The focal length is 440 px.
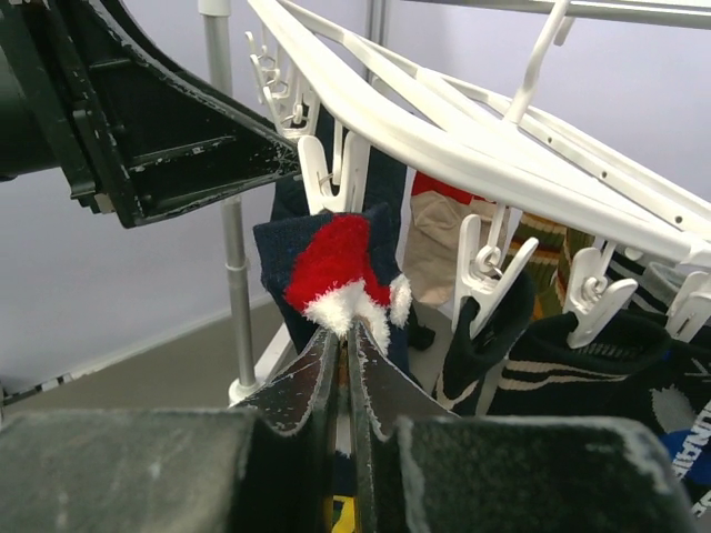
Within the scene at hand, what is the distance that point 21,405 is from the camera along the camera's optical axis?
63.7 cm

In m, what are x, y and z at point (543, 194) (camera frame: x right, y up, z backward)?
(0.069, 0.028, -0.159)

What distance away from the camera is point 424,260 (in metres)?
0.59

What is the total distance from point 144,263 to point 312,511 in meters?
0.76

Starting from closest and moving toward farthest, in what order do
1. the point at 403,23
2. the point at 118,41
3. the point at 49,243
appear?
the point at 118,41, the point at 49,243, the point at 403,23

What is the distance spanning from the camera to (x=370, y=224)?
0.478 ft

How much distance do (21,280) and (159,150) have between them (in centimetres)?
60.5

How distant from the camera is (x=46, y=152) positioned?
184 millimetres

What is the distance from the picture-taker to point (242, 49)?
2.215 feet

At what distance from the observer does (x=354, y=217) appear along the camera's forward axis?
140 mm

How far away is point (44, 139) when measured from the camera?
17.9cm

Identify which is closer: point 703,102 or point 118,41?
point 118,41

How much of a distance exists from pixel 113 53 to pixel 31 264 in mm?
608

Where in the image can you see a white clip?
(334, 171)

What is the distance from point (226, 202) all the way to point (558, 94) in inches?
18.98

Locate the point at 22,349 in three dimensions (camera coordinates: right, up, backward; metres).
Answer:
(-0.522, -0.124, -0.675)

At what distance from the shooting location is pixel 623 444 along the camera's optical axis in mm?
33

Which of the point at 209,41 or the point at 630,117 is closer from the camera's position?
the point at 209,41
